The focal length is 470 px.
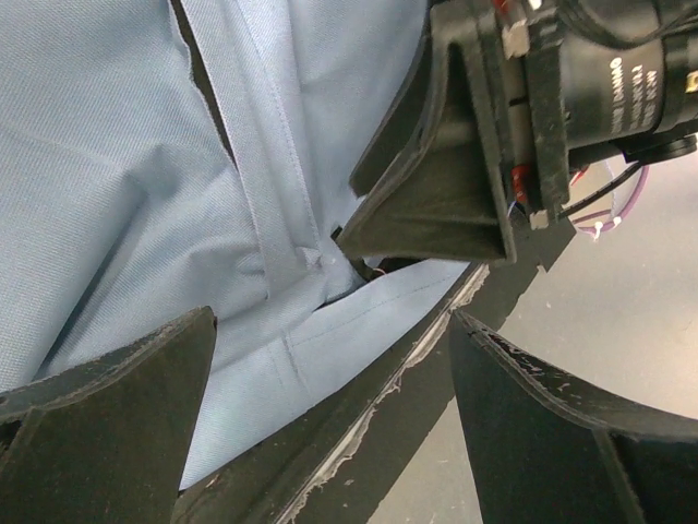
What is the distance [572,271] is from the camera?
474 mm

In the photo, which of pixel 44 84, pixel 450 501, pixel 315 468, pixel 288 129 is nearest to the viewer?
pixel 44 84

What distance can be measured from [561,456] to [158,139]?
0.632ft

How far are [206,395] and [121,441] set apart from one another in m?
0.170

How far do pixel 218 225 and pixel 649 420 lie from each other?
19.0 cm

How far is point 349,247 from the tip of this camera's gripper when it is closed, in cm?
7.4

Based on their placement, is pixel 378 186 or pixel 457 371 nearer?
pixel 457 371

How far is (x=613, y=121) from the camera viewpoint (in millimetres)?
164

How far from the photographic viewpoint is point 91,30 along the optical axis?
0.186m

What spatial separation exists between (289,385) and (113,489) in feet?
0.649

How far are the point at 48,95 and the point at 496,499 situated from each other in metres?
0.203

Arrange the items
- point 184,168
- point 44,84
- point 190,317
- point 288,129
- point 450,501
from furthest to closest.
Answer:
point 450,501 → point 288,129 → point 184,168 → point 44,84 → point 190,317

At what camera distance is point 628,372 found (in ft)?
1.639

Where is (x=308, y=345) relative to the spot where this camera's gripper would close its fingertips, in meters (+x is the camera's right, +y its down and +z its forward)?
(-0.019, 0.032, 0.137)

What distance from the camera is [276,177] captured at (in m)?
0.238

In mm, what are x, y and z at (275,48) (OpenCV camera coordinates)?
(-38, -109, 241)

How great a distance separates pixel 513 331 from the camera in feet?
1.393

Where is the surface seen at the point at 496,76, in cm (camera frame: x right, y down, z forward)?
(4.4, -5.5, 14.0)

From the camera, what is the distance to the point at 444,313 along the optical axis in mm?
390

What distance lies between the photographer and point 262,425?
0.271 meters

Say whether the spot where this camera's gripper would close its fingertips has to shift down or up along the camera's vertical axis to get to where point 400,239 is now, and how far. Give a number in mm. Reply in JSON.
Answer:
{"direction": "up", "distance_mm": 28}

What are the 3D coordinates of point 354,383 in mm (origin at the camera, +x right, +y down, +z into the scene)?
(4, 89, 344)

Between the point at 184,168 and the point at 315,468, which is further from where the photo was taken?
the point at 315,468

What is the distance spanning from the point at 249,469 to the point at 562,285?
0.338 m

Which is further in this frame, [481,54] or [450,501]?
[450,501]

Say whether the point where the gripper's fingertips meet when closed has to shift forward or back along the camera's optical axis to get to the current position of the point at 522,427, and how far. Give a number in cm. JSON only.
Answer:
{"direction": "back", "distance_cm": 6.4}

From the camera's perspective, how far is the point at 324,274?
0.275 m
